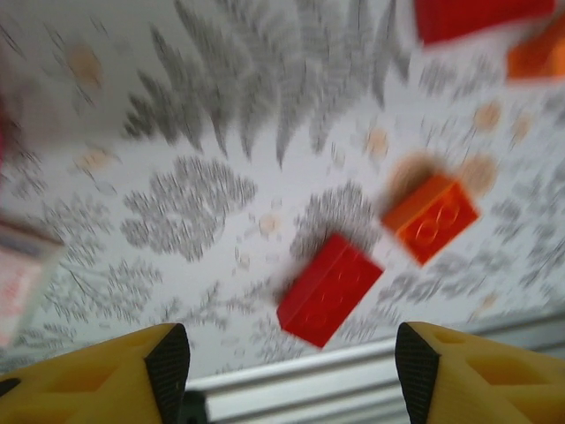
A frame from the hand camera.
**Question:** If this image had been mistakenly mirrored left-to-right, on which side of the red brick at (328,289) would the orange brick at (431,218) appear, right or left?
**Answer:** left

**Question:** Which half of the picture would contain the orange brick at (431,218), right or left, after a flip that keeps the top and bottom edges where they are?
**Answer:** left

